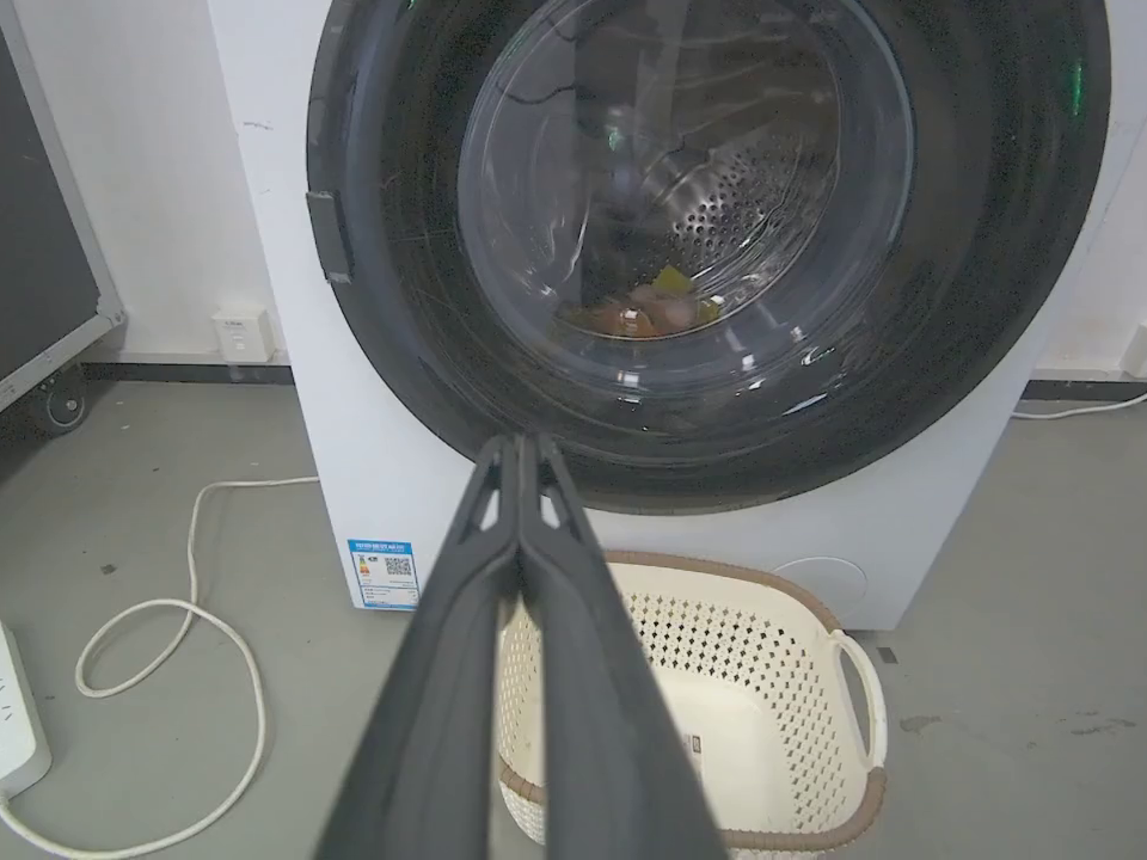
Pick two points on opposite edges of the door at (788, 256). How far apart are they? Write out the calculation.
Physical span ≈ 47.3 cm
Opposite edges: (341, 256), (1067, 256)
Apparent span = 1067 - 341 = 726 px
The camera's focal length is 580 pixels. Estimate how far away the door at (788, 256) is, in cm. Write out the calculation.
Depth = focal length × physical span / apparent span = 580 × 47.3 / 726 = 37.8 cm
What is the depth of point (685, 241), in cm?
44.8
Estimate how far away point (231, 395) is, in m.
1.138
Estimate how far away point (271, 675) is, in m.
0.639
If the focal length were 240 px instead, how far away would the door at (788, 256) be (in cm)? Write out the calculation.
Depth = focal length × physical span / apparent span = 240 × 47.3 / 726 = 15.6 cm
